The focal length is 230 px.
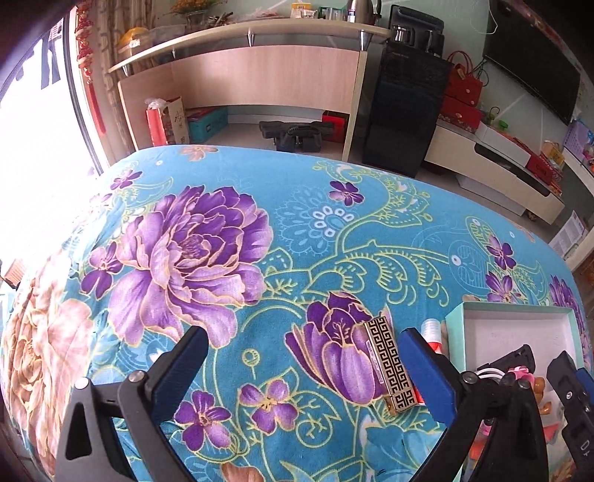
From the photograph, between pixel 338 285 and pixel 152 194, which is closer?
pixel 338 285

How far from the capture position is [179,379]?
0.252 feet

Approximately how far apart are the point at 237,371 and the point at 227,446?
0.200 feet

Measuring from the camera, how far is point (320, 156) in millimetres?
1093

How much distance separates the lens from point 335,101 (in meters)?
1.041

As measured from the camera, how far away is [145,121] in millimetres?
929

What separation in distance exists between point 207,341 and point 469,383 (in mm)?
124

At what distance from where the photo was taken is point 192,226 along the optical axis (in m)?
0.234

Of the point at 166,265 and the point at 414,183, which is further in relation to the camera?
the point at 414,183

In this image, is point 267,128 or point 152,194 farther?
point 267,128

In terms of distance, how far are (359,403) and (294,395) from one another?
0.050m

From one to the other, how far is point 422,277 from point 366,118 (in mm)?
1236

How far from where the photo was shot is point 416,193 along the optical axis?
0.284 m

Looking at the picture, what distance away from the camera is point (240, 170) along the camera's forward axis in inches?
11.74

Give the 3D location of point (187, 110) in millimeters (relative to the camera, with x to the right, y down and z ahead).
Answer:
(-777, -1030, 1160)

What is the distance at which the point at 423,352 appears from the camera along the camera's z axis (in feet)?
0.281

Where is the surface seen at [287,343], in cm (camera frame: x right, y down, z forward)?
(-1.1, 6.4, 17.0)
